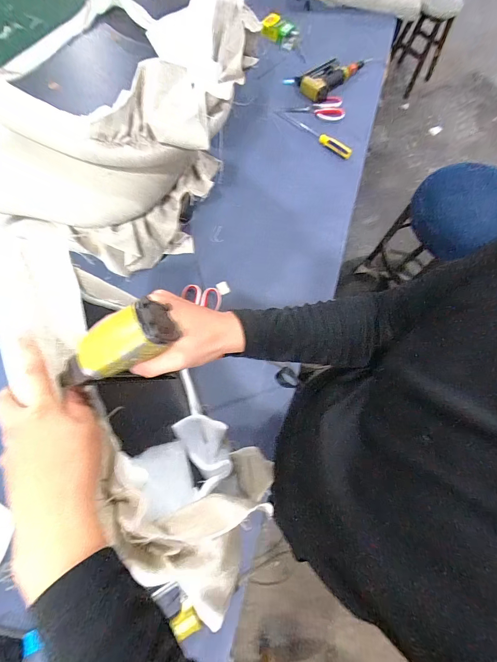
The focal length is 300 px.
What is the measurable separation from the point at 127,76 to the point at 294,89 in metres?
0.53

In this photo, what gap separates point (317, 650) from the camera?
3.913 feet

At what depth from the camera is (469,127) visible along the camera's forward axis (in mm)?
1886

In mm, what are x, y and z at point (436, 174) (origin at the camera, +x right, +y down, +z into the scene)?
(736, -613, 1202)

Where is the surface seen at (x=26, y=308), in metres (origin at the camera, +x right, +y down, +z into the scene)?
(-0.244, -0.024, 0.325)

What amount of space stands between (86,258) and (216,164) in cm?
47.2

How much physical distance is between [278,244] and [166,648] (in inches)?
33.04

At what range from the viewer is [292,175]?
94.4cm

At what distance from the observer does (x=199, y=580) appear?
0.34m

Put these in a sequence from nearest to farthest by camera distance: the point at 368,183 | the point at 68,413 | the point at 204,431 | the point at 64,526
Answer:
1. the point at 64,526
2. the point at 68,413
3. the point at 204,431
4. the point at 368,183

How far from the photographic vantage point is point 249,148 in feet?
3.14

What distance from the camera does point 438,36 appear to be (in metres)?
1.70

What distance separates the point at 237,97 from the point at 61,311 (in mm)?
1006

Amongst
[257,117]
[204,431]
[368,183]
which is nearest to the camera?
[204,431]

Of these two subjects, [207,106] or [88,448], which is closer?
[88,448]

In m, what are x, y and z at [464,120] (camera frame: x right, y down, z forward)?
(1.321, -1.290, 1.891)

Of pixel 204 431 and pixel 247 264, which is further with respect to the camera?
pixel 247 264

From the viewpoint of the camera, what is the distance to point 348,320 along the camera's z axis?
0.40 metres

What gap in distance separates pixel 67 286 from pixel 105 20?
815mm

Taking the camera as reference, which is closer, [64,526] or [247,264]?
[64,526]

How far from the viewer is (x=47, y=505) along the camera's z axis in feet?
0.73

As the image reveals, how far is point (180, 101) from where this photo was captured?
58.7 centimetres

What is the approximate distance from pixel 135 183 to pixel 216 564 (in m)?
0.72
